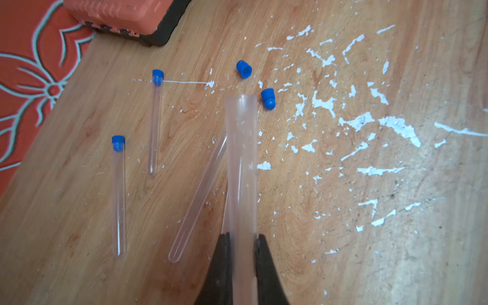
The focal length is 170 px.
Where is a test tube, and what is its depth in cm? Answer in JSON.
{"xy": [158, 75], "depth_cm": 27.4}
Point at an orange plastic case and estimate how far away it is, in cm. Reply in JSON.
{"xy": [143, 20], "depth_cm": 26.2}
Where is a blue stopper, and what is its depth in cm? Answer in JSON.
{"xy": [268, 92], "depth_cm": 20.1}
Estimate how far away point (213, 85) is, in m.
0.248
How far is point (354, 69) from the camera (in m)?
0.191
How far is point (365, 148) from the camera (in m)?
0.168
